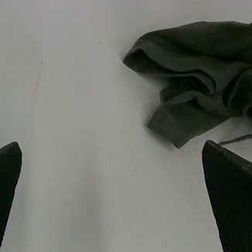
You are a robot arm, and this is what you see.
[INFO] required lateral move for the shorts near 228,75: right
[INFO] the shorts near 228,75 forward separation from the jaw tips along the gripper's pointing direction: 18.1 cm
